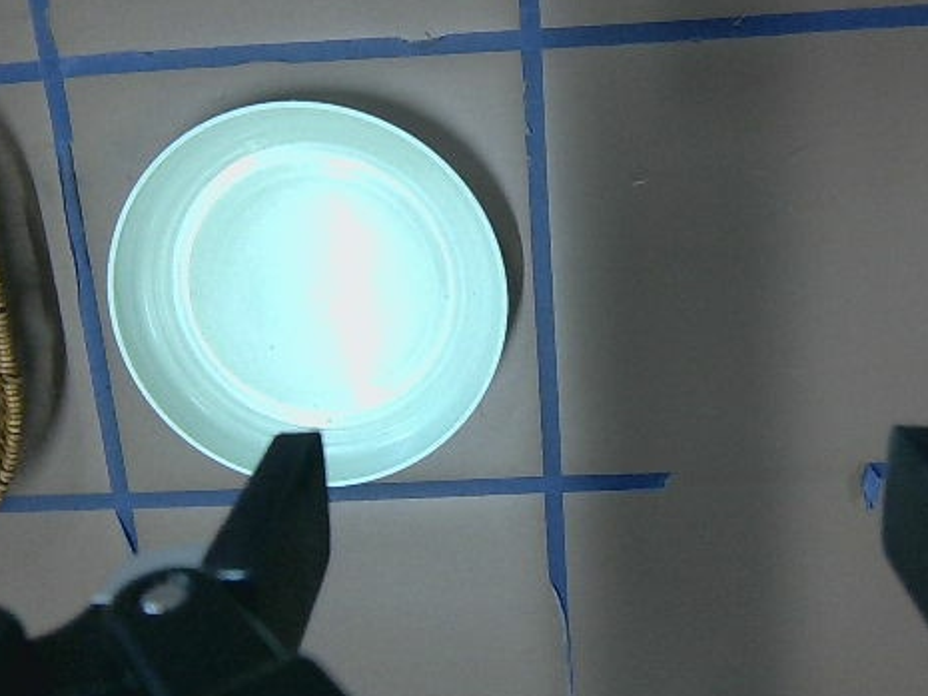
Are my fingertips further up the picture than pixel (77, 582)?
yes

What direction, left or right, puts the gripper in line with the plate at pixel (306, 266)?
left

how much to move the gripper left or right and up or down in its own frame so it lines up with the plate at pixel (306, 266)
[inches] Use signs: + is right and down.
[-5.3, 1.8]

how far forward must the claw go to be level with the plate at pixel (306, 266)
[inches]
12.1

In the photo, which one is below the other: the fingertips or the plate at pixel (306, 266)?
the fingertips

